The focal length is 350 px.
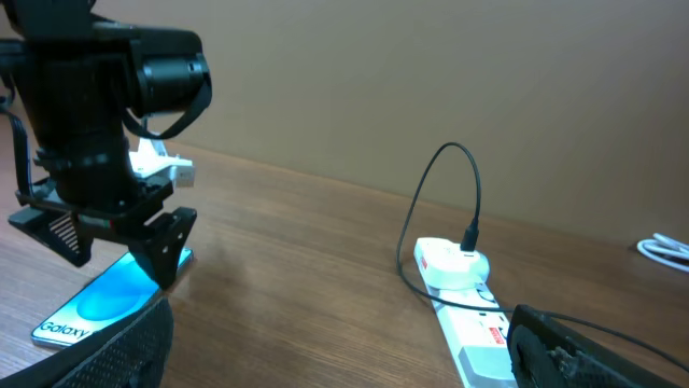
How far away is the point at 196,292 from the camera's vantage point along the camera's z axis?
35.6 cm

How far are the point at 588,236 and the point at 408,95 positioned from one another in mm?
376

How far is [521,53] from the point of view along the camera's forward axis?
50.1 cm

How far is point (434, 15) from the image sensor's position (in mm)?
515

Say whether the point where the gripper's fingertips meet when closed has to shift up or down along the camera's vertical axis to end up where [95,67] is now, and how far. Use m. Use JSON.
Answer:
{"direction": "up", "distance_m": 0.120}

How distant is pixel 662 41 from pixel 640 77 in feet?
0.148

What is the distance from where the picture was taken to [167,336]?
0.303ft

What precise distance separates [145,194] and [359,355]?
0.753 feet

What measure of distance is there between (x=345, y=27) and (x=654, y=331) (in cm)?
56.7

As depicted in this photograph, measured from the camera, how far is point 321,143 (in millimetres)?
645

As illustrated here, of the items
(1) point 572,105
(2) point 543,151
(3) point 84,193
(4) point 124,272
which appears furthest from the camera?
(2) point 543,151

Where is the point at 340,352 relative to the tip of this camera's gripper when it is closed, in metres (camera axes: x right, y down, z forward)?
(0.000, 0.108, 0.216)

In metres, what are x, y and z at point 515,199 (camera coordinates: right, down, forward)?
(0.291, 0.012, 0.582)

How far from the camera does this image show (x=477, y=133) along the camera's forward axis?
56.0 cm

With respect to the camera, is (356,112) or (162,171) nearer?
(162,171)

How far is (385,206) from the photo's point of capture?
585mm

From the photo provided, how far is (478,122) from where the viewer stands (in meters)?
0.553

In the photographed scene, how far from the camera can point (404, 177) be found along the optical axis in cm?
62.3

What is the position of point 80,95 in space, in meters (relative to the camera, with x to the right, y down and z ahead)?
(-0.176, -0.066, 0.233)

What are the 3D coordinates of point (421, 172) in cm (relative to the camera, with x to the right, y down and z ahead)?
(14.0, -3.5, 61.1)

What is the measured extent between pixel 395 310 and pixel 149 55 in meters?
0.321

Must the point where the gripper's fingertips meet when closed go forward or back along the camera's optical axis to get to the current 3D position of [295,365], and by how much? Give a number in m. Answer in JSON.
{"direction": "forward", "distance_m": 0.200}

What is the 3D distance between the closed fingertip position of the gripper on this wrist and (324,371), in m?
0.229

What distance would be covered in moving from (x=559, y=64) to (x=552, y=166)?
15.3 centimetres

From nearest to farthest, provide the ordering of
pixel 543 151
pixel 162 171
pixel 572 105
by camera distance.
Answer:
pixel 162 171 → pixel 572 105 → pixel 543 151

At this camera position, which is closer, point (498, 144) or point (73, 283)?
point (73, 283)

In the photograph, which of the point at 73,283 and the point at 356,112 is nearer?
the point at 73,283
